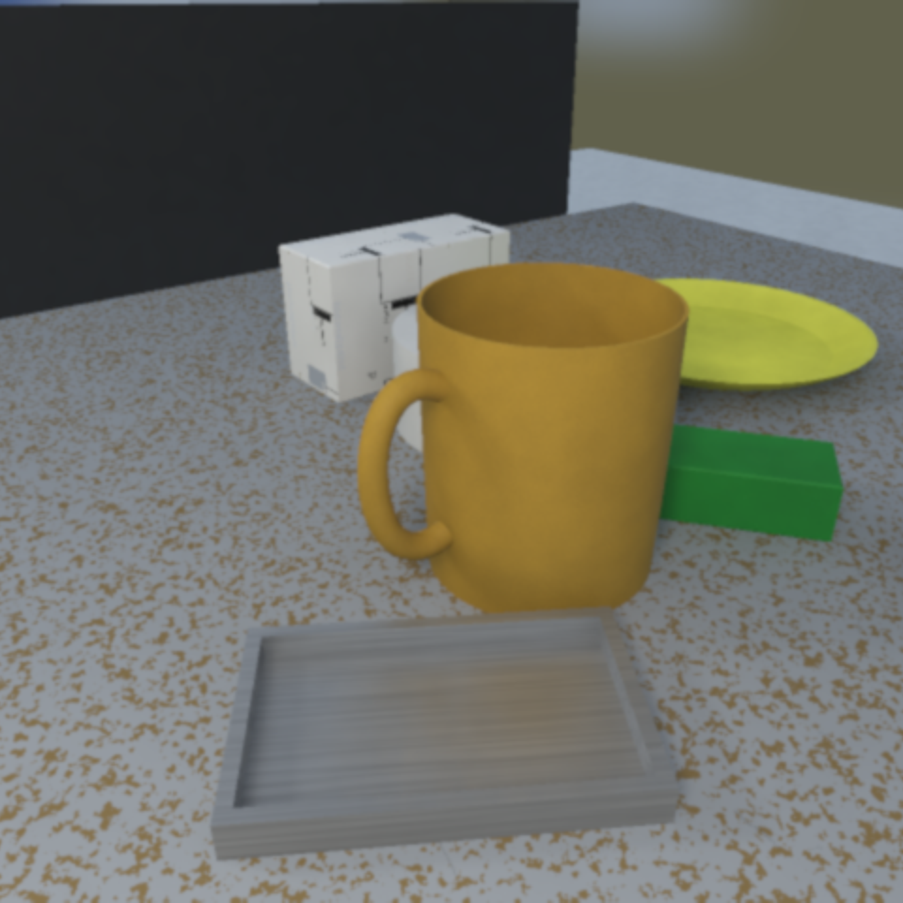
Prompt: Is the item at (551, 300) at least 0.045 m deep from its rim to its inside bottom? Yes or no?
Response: yes

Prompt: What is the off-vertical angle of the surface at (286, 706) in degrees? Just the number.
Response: 90

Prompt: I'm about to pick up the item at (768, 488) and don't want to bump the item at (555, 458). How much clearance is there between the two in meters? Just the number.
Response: 0.008

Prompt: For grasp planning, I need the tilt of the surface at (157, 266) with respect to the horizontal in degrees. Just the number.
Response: 90

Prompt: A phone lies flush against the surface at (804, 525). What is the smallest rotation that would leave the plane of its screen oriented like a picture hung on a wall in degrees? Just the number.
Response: 0

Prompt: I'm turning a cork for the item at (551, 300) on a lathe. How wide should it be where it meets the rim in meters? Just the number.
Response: 0.087

